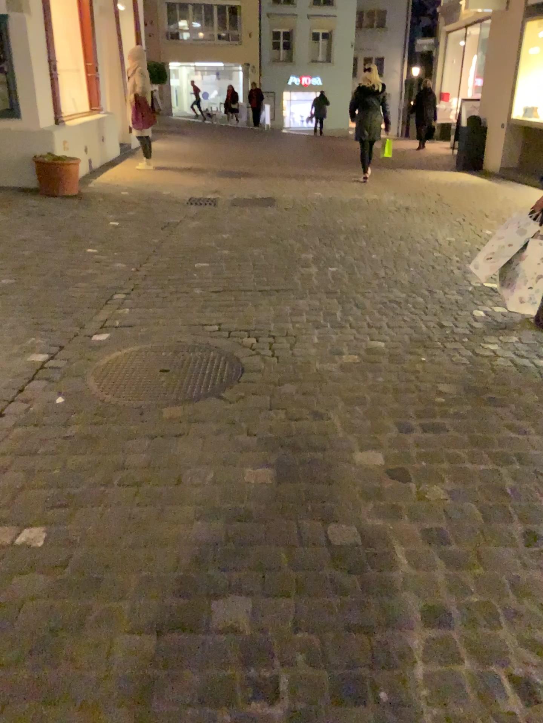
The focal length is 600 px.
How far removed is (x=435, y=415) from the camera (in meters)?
2.48

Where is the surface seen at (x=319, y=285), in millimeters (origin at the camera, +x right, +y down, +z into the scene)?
(337, -468, 4133)

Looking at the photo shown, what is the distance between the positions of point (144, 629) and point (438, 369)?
1.87 meters

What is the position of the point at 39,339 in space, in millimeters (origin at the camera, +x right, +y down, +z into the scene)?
(-1236, -79, 3238)

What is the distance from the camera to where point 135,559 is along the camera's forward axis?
1730 mm

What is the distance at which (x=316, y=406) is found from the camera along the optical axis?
255 cm

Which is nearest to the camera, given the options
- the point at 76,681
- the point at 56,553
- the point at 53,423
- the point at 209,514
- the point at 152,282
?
the point at 76,681

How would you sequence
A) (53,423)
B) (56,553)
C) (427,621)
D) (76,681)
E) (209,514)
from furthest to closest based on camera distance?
(53,423) → (209,514) → (56,553) → (427,621) → (76,681)

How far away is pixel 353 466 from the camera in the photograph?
7.09ft

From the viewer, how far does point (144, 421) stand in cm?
246

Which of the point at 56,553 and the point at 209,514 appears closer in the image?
the point at 56,553

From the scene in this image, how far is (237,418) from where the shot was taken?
2.48m

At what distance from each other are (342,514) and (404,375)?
41.5 inches

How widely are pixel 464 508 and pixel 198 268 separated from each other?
9.92 feet

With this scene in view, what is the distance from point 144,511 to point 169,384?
901mm

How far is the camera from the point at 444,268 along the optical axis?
15.2 ft

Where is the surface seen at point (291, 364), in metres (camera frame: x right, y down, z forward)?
(0.10, 0.05, 2.94)

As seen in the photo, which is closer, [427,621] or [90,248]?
[427,621]

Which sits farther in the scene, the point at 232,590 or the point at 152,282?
the point at 152,282

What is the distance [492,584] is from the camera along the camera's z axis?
1643mm

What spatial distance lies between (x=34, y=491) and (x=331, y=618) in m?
1.09

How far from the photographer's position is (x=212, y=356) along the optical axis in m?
3.05

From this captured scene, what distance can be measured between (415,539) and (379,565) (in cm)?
17
